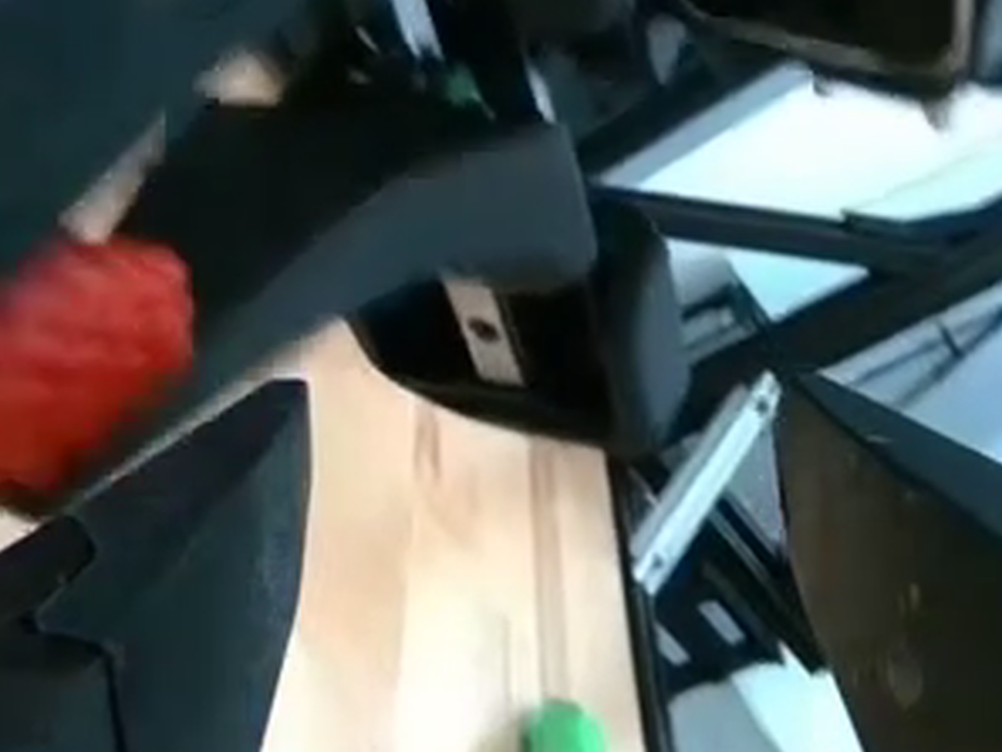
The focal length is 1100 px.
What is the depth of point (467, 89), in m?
0.159
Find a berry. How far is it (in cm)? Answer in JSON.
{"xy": [48, 362], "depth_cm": 10.1}
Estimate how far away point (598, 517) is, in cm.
62.5
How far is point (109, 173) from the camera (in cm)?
10.4
